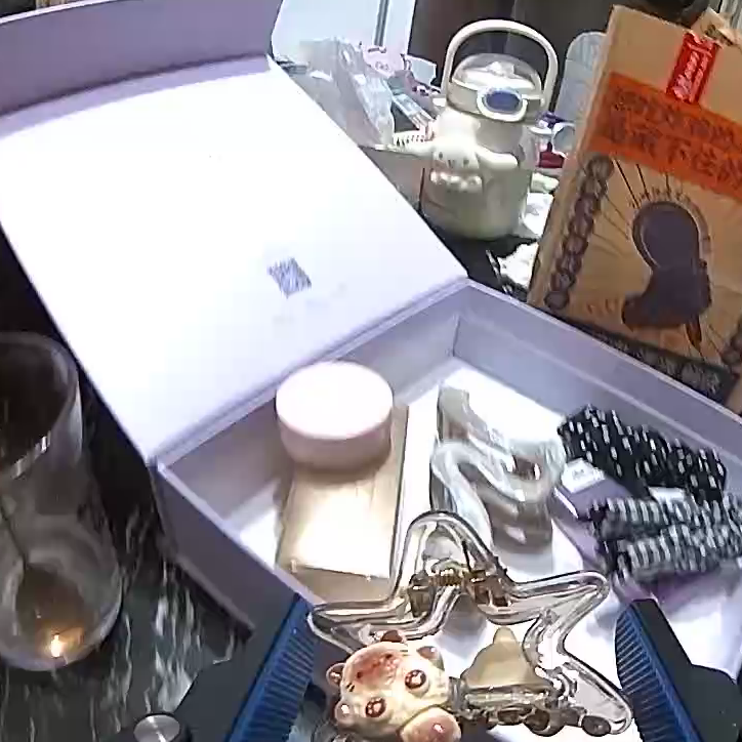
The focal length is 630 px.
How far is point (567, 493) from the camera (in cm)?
30.7
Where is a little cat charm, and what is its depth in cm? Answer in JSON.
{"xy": [385, 694], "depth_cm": 9.1}
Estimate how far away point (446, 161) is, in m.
0.48
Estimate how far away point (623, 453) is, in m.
0.31
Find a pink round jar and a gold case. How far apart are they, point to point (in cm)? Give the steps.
Pink round jar: at (334, 417), depth ≈ 25.2 cm
Gold case: at (339, 520), depth ≈ 24.1 cm
Gap in the image plane ≈ 4.1 cm
Depth gap = 25.2 - 24.1 = 1.1 cm
Total distance = √(gap in the image plane² + depth gap²) = √(4.1² + 1.1²) = 4.2 cm
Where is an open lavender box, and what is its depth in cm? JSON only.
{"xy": [708, 427], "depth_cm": 32.4}
